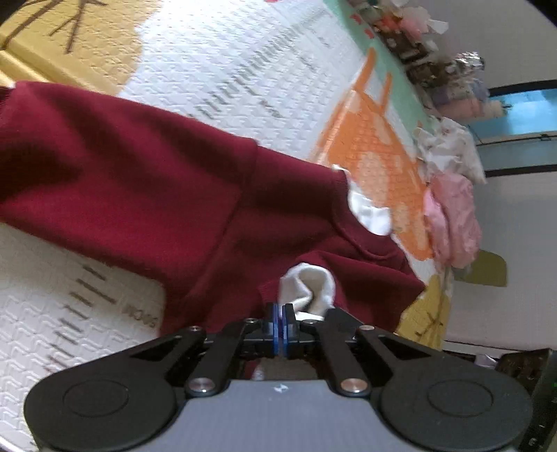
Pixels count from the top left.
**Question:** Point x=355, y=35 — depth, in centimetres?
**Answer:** 36.2

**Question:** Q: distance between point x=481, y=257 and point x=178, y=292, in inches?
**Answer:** 58.4

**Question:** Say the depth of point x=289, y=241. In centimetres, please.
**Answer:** 21.9

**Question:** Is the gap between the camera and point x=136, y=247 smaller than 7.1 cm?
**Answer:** no

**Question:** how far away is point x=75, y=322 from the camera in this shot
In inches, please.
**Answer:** 5.2

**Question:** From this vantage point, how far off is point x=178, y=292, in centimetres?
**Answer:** 15.8

